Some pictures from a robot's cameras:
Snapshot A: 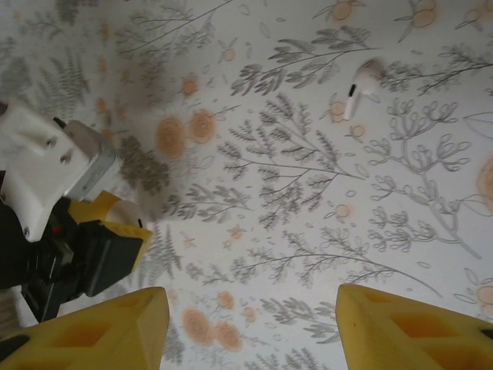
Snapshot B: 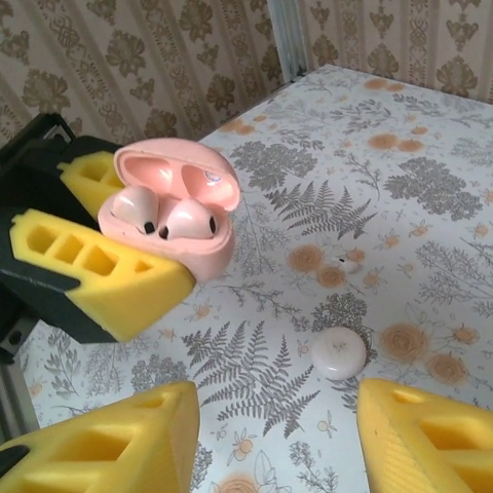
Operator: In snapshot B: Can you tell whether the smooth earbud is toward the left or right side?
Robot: Left.
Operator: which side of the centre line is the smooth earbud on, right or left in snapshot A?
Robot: Right.
